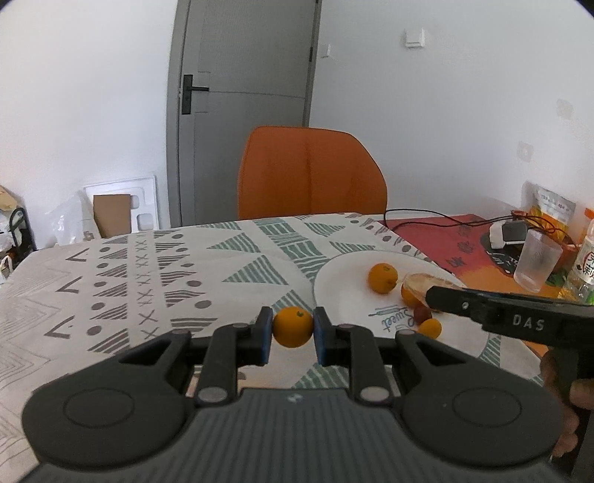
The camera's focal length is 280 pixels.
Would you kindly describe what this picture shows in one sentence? A black gripper holds a small round orange fruit over a table with a patterned cloth, where a white plate holds more fruit, with an orange chair and a grey door behind.
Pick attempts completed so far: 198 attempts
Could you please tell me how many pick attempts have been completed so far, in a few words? 198 attempts
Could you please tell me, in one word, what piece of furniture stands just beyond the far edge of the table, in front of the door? Chair
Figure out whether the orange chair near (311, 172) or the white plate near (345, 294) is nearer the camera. The white plate
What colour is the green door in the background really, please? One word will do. Grey
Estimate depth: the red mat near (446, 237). Approximately 547 millimeters
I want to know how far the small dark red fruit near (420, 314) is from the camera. Approximately 281 millimeters
